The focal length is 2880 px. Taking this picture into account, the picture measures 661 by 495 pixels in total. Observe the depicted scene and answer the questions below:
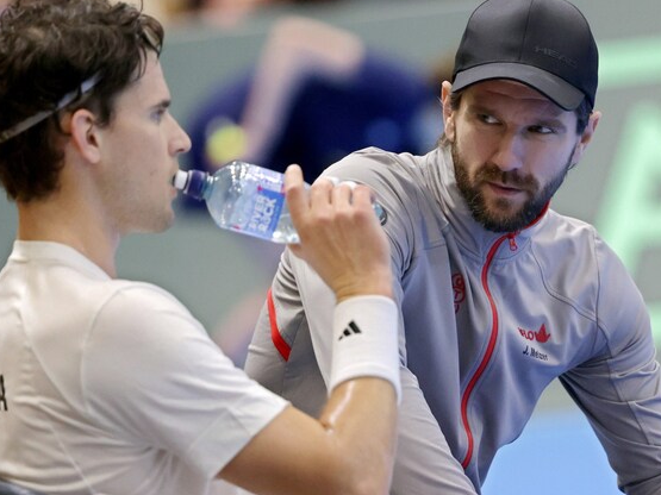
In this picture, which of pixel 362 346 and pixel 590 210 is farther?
pixel 590 210

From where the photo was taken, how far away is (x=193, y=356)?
14.8 ft

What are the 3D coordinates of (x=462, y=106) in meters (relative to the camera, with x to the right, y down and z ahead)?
(0.30, -0.32, 6.45)

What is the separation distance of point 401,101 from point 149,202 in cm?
801

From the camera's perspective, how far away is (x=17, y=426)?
4.72 meters

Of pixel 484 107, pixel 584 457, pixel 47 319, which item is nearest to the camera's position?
pixel 47 319

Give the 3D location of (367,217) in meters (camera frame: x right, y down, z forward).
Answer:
(0.06, -0.05, 4.88)

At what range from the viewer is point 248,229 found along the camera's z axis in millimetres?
5682

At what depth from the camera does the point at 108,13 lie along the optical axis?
16.2 feet

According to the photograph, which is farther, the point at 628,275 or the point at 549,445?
the point at 549,445

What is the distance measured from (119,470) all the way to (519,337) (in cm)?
198

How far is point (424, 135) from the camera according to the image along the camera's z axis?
12925 millimetres

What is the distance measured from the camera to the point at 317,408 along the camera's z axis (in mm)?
6266

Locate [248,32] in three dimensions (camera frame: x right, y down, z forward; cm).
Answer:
(-37, -98, 1307)

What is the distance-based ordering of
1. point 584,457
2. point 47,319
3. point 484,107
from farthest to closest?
point 584,457 > point 484,107 > point 47,319

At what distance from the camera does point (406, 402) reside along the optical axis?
18.4ft

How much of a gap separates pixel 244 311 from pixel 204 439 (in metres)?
8.54

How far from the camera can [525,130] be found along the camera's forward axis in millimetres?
6335

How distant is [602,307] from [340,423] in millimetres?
2146

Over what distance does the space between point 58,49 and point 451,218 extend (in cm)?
183

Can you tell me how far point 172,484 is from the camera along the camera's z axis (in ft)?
15.7

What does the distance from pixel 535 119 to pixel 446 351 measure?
21.5 inches

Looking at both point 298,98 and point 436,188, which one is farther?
point 298,98
